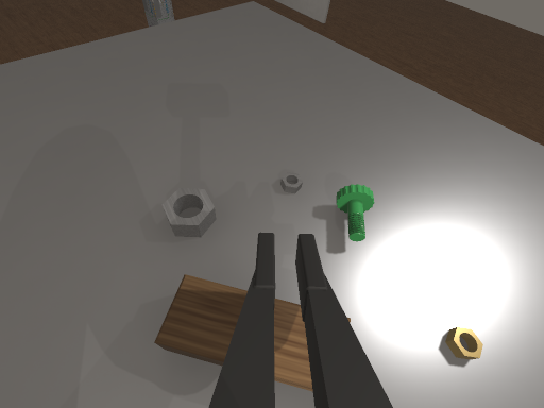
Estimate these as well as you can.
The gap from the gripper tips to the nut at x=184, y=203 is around 4 inches.
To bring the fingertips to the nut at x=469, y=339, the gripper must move 5 inches to the right, 3 inches down and 0 inches forward.
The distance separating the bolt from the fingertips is 4 inches.
